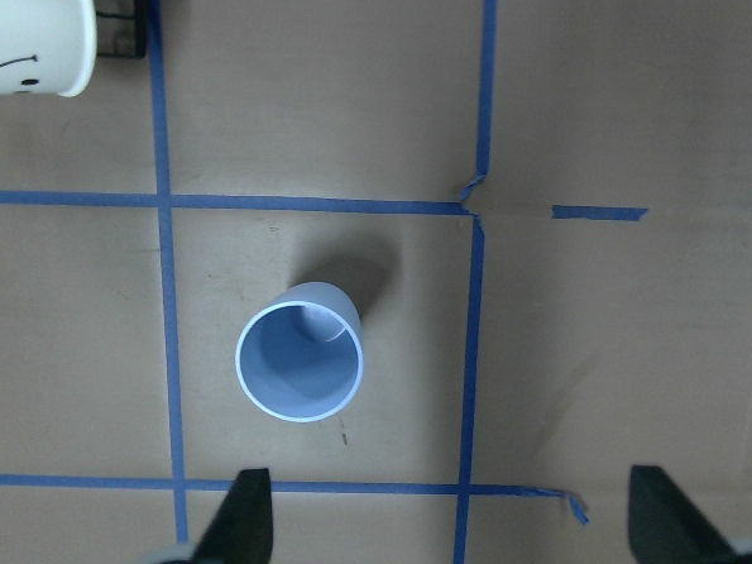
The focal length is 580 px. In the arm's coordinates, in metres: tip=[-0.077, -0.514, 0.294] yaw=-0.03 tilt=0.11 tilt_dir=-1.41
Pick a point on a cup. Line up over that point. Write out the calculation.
Cup: at (301, 359)
Spot straight below the gripper: (415, 254)
Error right in the image ≈ -0.087 m
Error up in the image ≈ -0.074 m
Image right, in the arm's axes = (cos(yaw), sin(yaw)) = (cos(-0.03), sin(-0.03)) = (1.000, -0.030)
Image up, in the arm's axes = (-sin(yaw), cos(yaw)) = (0.030, 1.000)
Move = error right * image right + error up * image up = -0.087 * (1.000, -0.030) + (-0.074) * (0.030, 1.000) = (-0.089, -0.071) m
Goal = tip + move = (-0.077, -0.514) + (-0.089, -0.071) = (-0.166, -0.585) m
Distance to move = sqrt((-0.089)^2 + (-0.071)^2) = 0.114 m
Lined up to begin with (within 0.02 m)? 0.114 >= 0.02, so no
